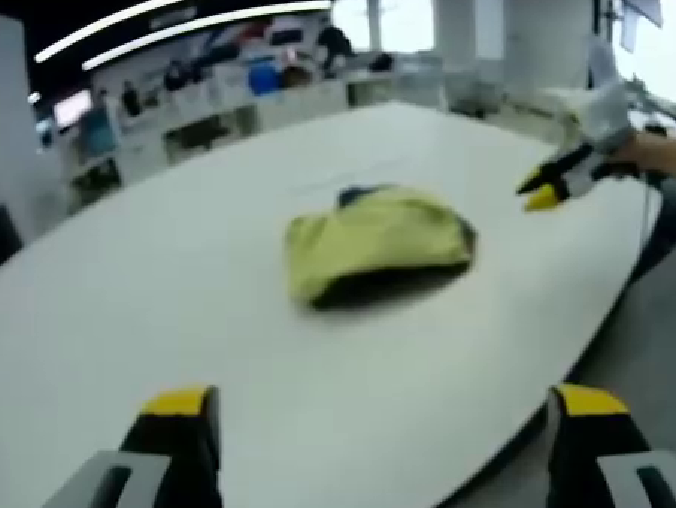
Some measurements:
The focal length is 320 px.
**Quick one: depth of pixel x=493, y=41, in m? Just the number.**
3.350

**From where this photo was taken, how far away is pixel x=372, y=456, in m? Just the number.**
0.232

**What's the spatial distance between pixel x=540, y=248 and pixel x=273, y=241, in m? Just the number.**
0.427

